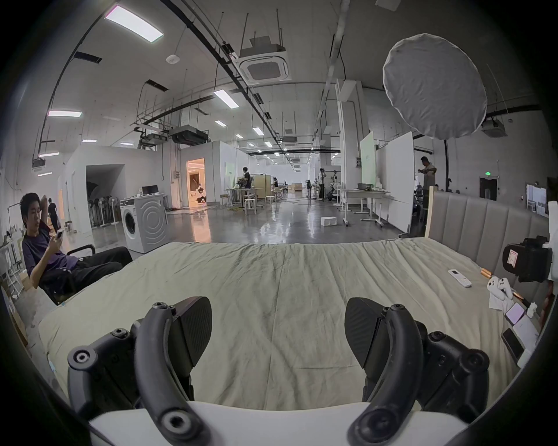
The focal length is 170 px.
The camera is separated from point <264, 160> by 7.33 m.
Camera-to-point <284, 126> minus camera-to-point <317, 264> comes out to 6.74 m.
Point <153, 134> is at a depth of 4.98 m.
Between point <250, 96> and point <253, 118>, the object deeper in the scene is point <253, 118>.
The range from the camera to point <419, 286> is 0.45 m.
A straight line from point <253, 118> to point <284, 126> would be 1.82 m long.
